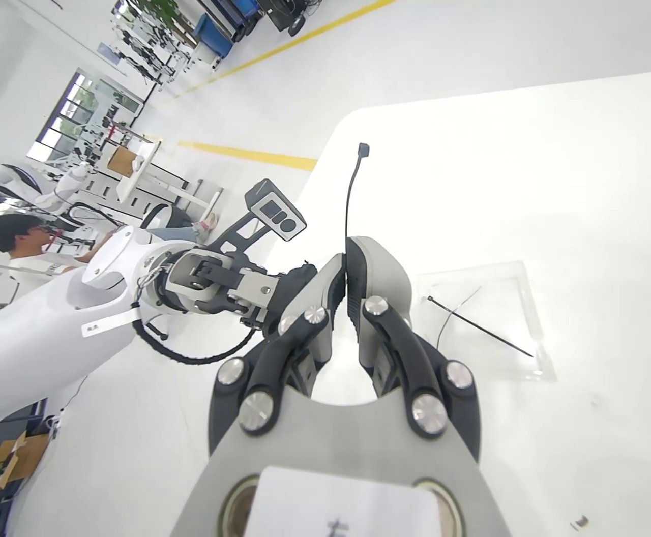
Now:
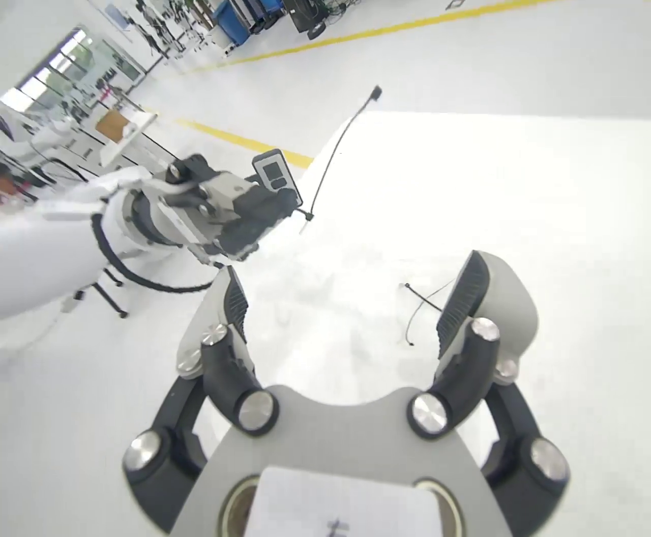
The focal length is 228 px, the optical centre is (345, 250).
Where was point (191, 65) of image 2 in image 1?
[183, 87]
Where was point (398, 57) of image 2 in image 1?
[385, 35]
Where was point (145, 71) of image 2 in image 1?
[143, 101]
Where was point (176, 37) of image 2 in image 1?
[164, 62]
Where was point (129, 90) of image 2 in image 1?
[132, 122]
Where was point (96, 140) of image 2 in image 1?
[111, 178]
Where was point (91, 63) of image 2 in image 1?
[94, 103]
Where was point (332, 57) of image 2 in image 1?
[317, 49]
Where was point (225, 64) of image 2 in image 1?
[214, 78]
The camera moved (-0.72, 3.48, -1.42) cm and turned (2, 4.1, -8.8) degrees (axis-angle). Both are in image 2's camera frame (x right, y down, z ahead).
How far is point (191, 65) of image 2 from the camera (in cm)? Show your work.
Match in image 1: (183, 87)
Lens distortion: small
With the camera's turn undone = (183, 87) rotated by (-2, -4.1, 8.8) degrees = (190, 66)
Parallax in x = 190 − 191 = -1 px, too small to triangulate
Estimated depth ≈ 471.8 cm
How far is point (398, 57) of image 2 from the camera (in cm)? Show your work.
Match in image 1: (385, 35)
Lens distortion: small
With the camera's turn undone = (385, 35) rotated by (-2, -4.1, 8.8) degrees = (398, 59)
Parallax in y = 59 − 57 = 2 px, too small to triangulate
Estimated depth ≈ 182.0 cm
